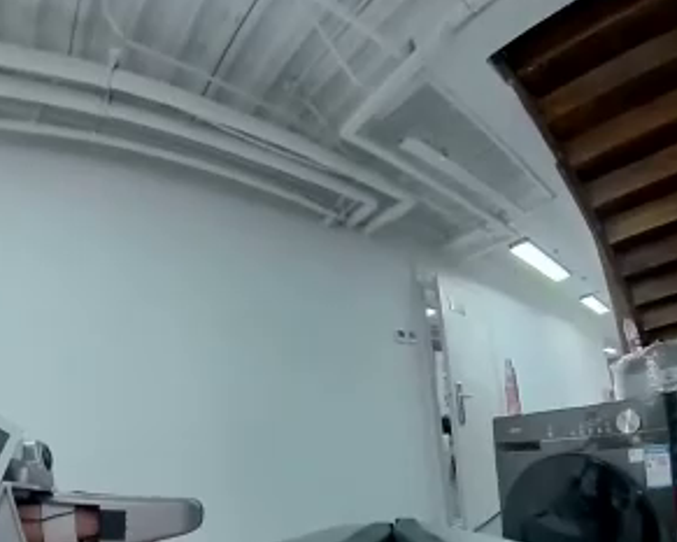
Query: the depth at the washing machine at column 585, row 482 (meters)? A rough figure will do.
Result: 0.7 m.
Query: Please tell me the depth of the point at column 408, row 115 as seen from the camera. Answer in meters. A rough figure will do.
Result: 2.0 m.
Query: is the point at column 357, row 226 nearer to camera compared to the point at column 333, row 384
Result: No.
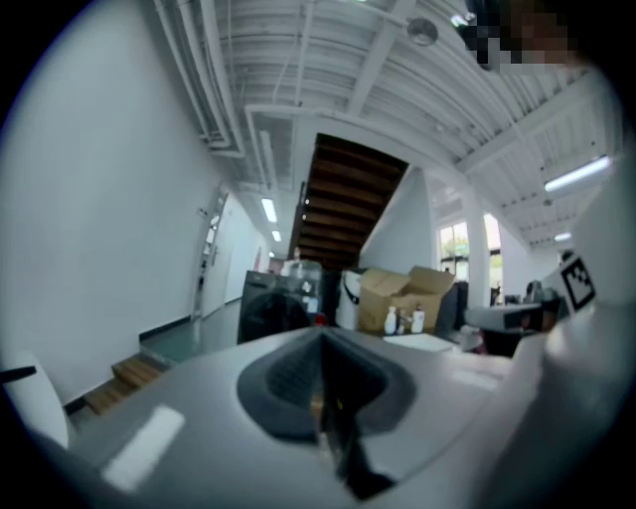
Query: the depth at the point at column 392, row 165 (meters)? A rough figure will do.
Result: 1.7 m.
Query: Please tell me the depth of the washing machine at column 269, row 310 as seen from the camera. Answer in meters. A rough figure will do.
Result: 1.0 m.
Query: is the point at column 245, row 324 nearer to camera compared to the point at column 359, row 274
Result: Yes.
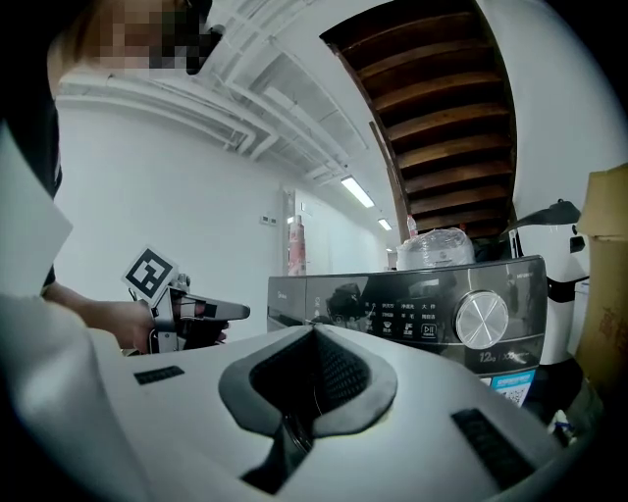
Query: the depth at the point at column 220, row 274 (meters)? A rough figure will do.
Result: 1.2 m.
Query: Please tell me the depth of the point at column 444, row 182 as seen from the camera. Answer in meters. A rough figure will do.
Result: 1.1 m.
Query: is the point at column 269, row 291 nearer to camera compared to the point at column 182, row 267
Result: Yes.
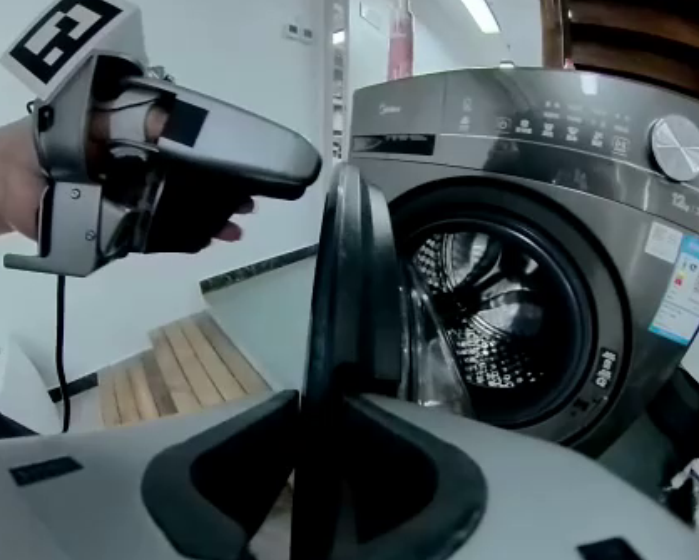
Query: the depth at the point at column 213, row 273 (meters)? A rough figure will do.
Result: 1.3 m.
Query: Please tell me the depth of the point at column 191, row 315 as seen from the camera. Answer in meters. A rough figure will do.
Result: 1.3 m.
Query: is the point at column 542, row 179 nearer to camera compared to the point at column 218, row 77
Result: Yes.
